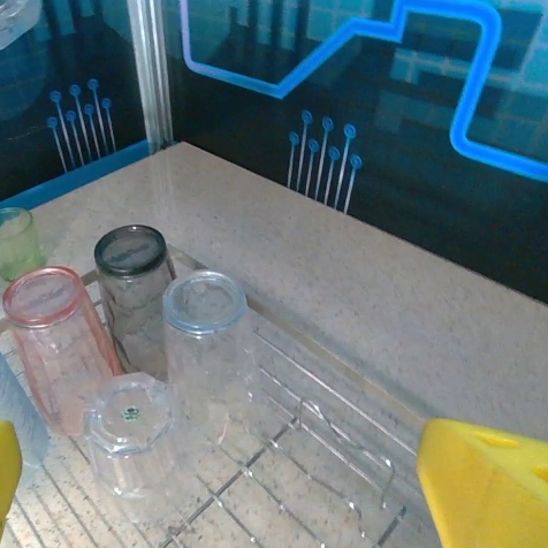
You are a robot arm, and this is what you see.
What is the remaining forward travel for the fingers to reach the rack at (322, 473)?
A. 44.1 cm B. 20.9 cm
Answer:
B
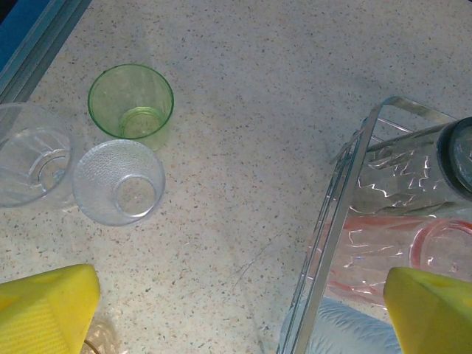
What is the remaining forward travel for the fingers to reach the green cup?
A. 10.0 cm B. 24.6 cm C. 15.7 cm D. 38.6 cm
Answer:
B
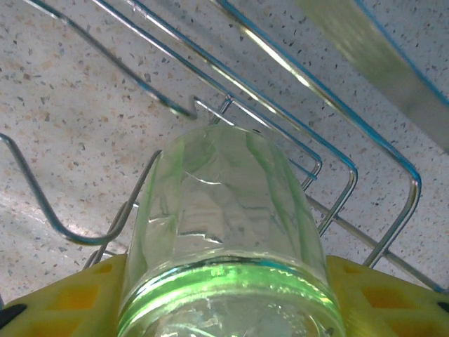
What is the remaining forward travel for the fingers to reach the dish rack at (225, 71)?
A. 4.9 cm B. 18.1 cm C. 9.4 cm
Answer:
C
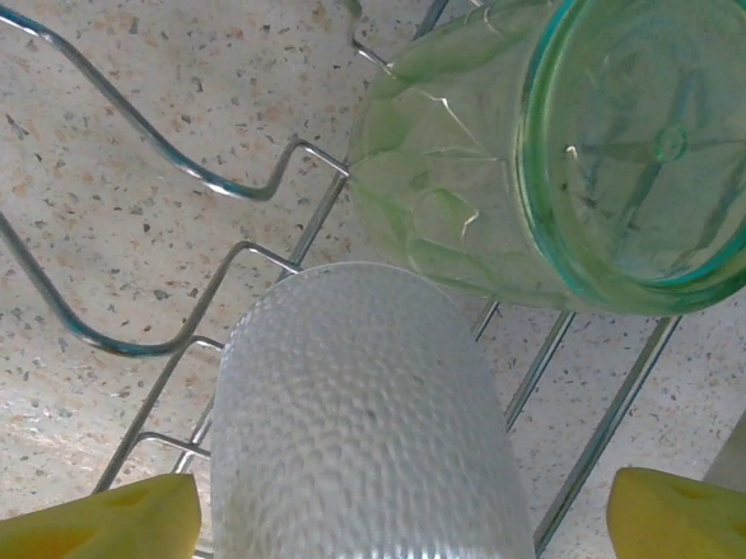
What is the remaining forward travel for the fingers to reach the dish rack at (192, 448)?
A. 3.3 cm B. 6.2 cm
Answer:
B
